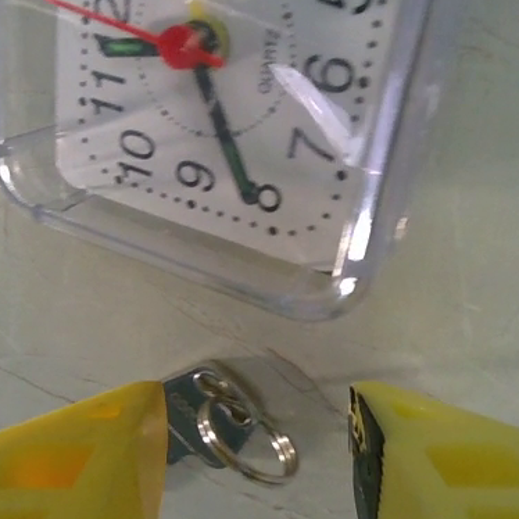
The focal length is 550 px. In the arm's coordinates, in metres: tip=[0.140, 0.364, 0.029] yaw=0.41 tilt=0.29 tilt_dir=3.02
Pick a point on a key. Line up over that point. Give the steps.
Key: at (186, 407)
Spot straight below the gripper: (278, 352)
Offset right in the picture ≈ -0.020 m
Offset up in the picture ≈ -0.016 m
Picture right, in the arm's axes = (cos(yaw), sin(yaw)) = (cos(0.41), sin(0.41)) = (0.917, 0.399)
Picture up, in the arm's axes = (-sin(yaw), cos(yaw)) = (-0.399, 0.917)
Move = offset right * picture right + offset up * picture up = -0.020 * (0.917, 0.399) + (-0.016) * (-0.399, 0.917) = (-0.012, -0.023) m
Goal = tip + move = (0.140, 0.364) + (-0.012, -0.023) = (0.128, 0.341) m
Distance to move = sqrt((-0.012)^2 + (-0.023)^2) = 0.026 m
Lined up already (within 0.02 m)? 0.026 >= 0.02, so no
